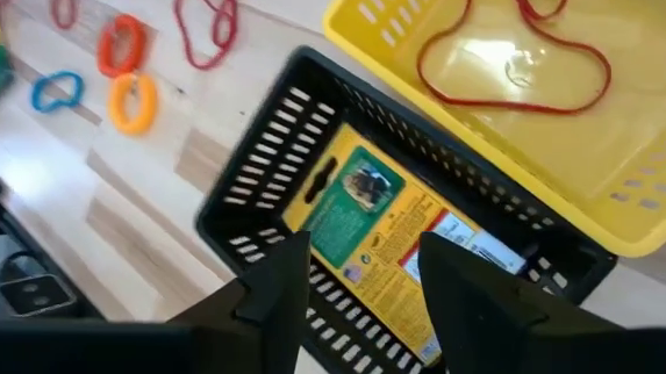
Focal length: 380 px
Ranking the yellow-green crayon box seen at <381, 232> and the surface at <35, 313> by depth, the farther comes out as the surface at <35, 313>.
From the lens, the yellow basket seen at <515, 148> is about 0.183 m away.
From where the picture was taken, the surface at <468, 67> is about 0.194 m away.
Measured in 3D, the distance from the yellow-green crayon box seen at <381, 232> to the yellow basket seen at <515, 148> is 0.078 m.
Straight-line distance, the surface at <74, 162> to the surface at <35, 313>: 0.130 m.
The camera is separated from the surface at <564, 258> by 0.151 m.
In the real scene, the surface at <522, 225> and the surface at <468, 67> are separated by 0.084 m, point to point.
